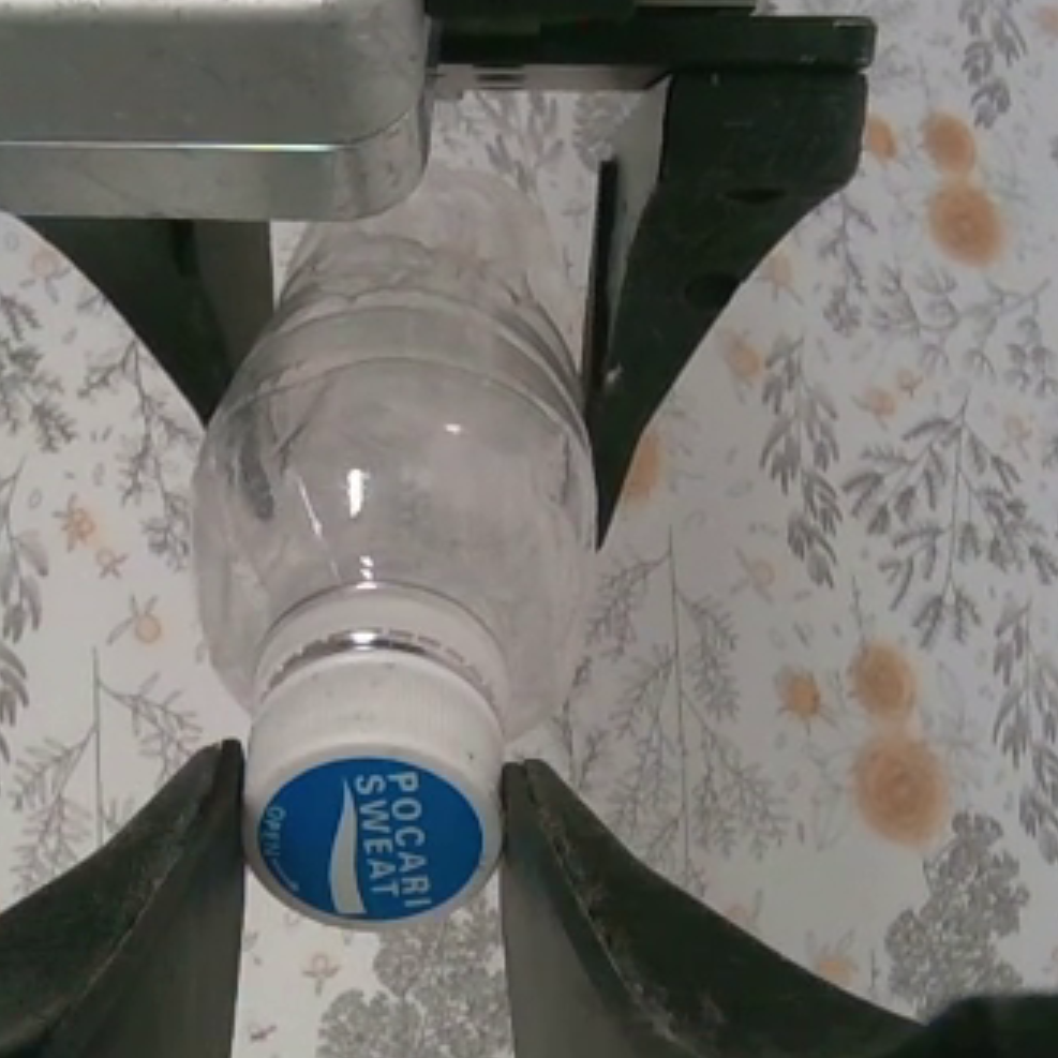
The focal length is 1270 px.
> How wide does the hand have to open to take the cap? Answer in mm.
27
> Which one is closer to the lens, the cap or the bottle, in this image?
cap
